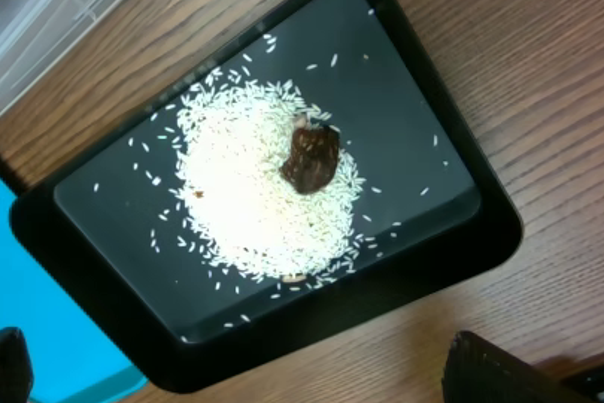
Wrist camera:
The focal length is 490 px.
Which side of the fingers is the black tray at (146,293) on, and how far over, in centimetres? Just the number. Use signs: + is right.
-6.9

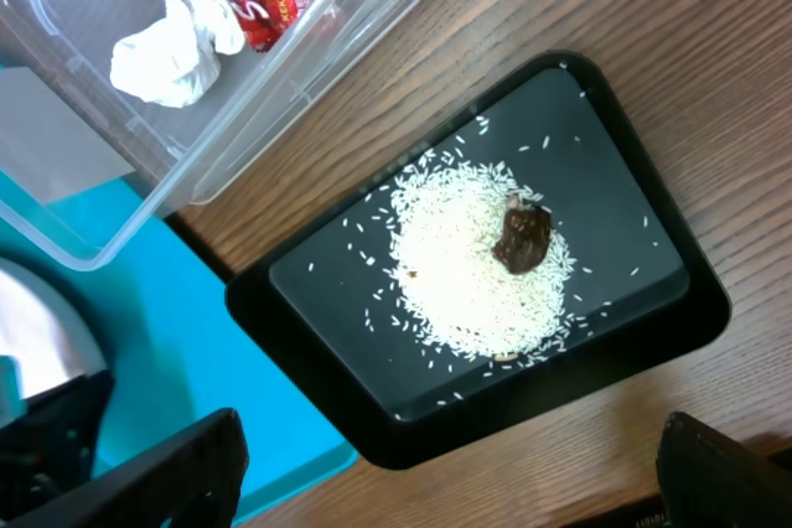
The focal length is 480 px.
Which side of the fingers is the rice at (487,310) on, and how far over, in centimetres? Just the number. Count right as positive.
+2.5

